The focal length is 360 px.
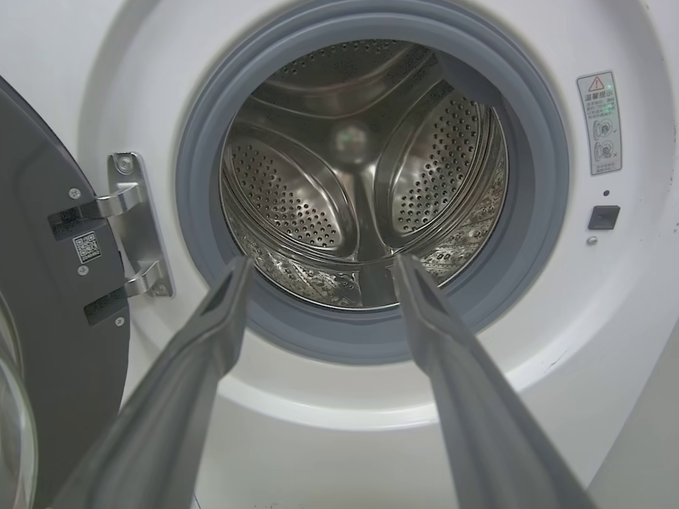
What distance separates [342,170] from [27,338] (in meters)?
0.54

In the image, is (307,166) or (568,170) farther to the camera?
(307,166)

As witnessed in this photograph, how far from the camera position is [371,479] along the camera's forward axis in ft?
1.55

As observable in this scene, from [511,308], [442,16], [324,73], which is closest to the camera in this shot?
[442,16]

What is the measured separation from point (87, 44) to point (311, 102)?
0.42 metres

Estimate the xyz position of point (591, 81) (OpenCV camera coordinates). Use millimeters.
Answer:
(190, -130, 266)

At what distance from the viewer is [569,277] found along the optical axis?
34.8 cm

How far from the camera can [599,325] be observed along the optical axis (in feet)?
1.15

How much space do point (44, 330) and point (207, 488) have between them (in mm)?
360

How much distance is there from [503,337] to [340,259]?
1.438 ft

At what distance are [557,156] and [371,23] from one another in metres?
0.18

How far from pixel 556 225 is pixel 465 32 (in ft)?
0.59

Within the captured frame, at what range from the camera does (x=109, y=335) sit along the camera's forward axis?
293 mm

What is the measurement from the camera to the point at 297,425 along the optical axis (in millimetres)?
421

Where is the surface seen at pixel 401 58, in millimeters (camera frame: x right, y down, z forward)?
(101, -322, 583)

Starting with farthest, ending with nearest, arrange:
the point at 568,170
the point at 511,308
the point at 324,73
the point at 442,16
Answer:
the point at 324,73 > the point at 511,308 > the point at 568,170 > the point at 442,16

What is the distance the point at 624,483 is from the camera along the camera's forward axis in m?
0.57

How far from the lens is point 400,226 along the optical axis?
0.75m

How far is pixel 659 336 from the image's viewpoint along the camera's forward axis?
357 mm

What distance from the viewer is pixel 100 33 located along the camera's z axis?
0.24 meters

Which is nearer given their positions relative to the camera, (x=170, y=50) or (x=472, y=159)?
(x=170, y=50)

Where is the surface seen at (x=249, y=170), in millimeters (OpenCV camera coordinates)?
(-176, -165, 697)
